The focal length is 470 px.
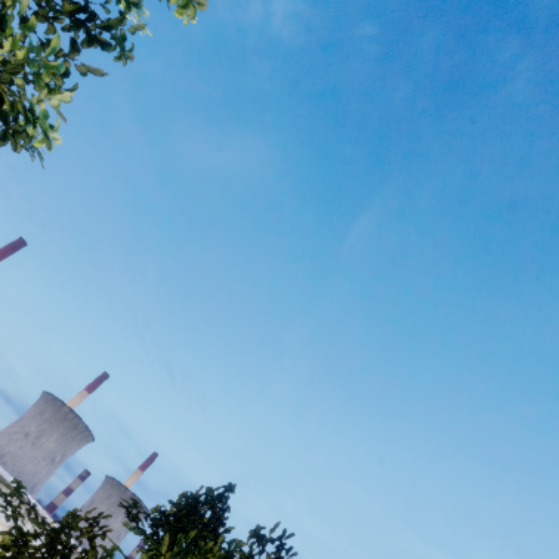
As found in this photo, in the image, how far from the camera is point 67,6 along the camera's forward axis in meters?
5.41

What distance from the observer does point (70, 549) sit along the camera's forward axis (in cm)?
597

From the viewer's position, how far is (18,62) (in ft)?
11.0

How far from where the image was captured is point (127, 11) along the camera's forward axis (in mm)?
6219

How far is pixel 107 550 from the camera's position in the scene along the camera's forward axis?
627cm

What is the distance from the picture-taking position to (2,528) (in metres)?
13.9
